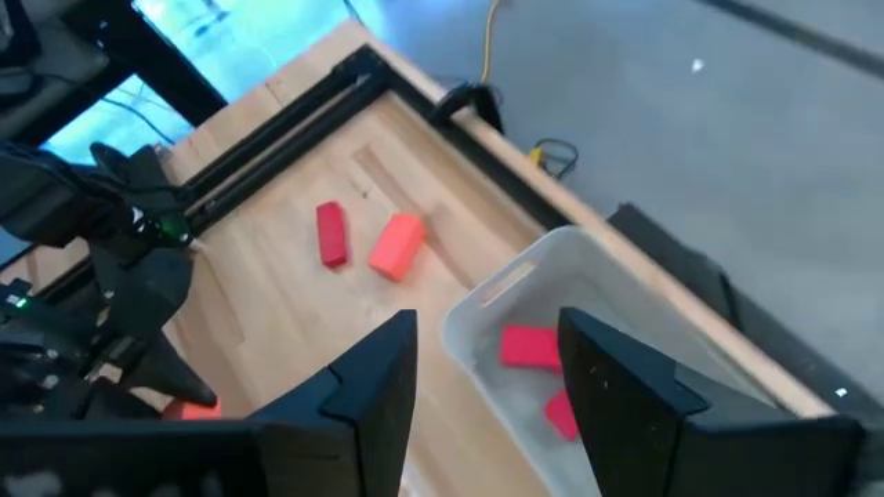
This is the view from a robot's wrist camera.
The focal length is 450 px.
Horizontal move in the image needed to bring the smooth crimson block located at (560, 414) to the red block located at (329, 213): left.
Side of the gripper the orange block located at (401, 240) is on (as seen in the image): left
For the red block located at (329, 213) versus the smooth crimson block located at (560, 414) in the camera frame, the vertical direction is up.
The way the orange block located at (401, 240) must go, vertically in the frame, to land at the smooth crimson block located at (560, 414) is down.
